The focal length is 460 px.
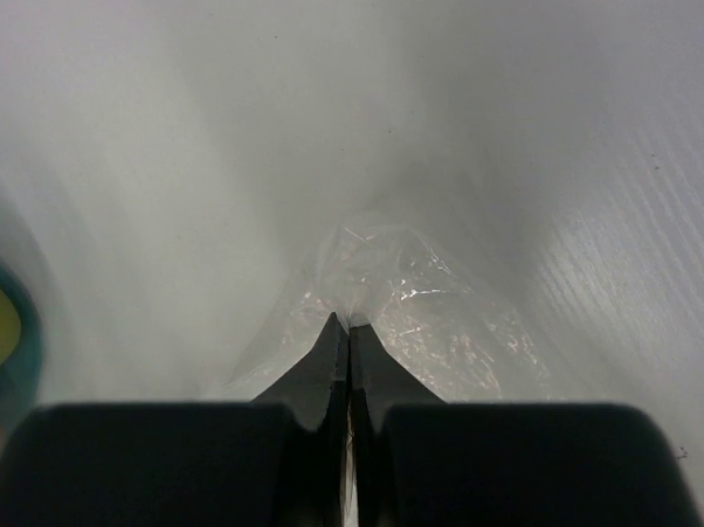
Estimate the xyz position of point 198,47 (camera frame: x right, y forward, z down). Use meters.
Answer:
(-0.067, 0.198, -0.094)

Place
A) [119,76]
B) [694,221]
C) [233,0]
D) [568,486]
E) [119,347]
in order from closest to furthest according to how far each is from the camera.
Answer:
[568,486] < [694,221] < [233,0] < [119,76] < [119,347]

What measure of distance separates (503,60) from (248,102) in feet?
0.340

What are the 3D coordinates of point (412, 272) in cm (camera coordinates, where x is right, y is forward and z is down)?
(2.5, 18.7, 0.4)

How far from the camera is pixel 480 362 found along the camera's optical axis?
7.32 inches

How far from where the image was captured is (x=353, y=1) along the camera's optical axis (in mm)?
174

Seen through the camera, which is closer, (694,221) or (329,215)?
(694,221)

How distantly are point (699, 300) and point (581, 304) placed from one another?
37mm

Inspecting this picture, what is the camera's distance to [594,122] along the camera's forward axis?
156mm

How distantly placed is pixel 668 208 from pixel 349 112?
4.72 inches

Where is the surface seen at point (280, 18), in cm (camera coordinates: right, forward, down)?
(-2.9, 18.4, -9.9)

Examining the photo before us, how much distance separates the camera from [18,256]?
0.843ft

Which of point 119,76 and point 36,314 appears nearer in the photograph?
point 119,76

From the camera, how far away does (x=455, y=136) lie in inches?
6.74

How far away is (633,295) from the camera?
0.162m

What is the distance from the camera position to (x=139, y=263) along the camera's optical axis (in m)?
0.230

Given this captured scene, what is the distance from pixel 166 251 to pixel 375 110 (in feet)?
0.400

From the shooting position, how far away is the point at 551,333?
0.173 metres

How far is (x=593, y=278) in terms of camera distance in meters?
0.165

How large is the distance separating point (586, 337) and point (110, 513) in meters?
0.174

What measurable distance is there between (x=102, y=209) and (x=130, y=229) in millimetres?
19

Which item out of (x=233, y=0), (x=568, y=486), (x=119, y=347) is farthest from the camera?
(x=119, y=347)

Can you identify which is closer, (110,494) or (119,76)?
(110,494)
